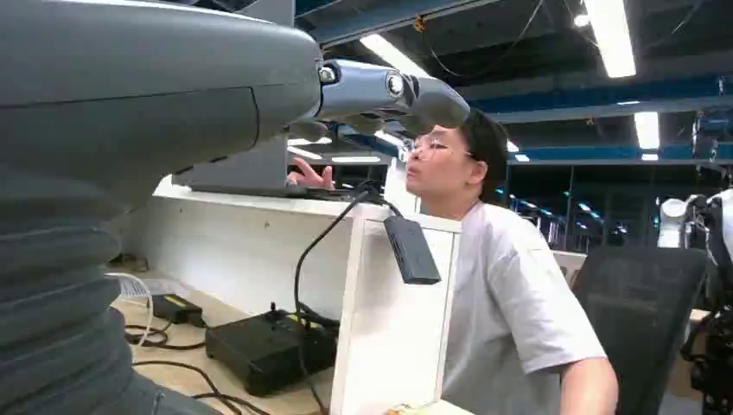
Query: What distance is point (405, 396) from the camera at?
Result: 16.1in
